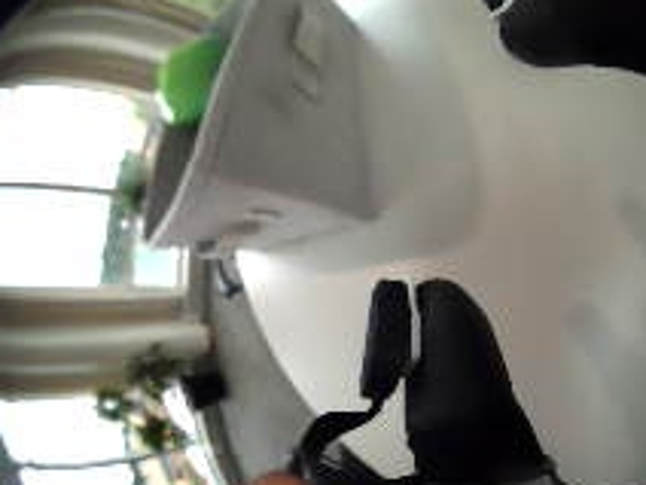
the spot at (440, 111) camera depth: 17 centimetres.
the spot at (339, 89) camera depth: 19 centimetres.
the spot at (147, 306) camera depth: 166 centimetres.
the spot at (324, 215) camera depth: 18 centimetres.
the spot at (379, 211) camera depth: 20 centimetres.
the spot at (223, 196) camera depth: 12 centimetres.
